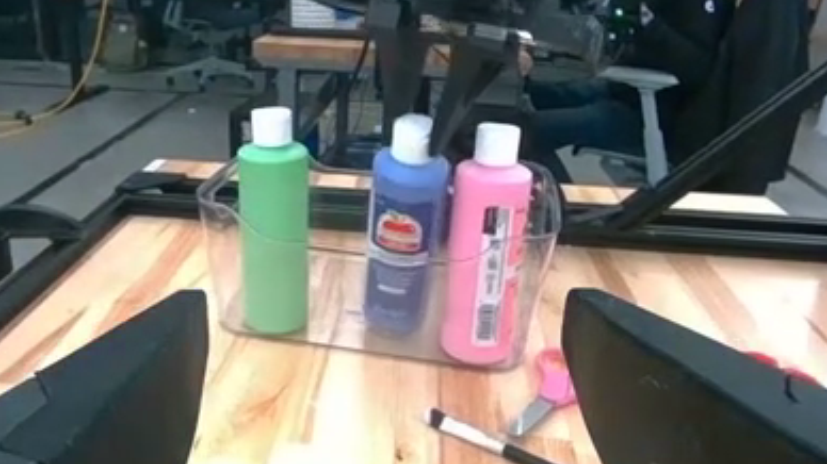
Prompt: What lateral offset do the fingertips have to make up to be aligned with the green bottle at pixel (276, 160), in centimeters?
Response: 5.1 centimeters to the left

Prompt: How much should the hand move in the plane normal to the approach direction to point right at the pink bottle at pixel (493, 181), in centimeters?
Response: 8.8 centimeters to the right; 8.2 centimeters down

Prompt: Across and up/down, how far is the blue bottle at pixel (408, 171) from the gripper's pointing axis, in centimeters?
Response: 3.5 centimeters to the right; 7.8 centimeters down

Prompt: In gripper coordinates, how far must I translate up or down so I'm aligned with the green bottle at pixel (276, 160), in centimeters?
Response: 7.7 centimeters down

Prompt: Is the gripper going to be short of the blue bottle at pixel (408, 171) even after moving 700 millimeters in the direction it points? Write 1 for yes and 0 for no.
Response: 0

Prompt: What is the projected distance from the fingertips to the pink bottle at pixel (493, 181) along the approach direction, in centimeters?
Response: 31.5 centimeters

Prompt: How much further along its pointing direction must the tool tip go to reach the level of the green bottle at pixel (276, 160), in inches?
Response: 13.6 inches

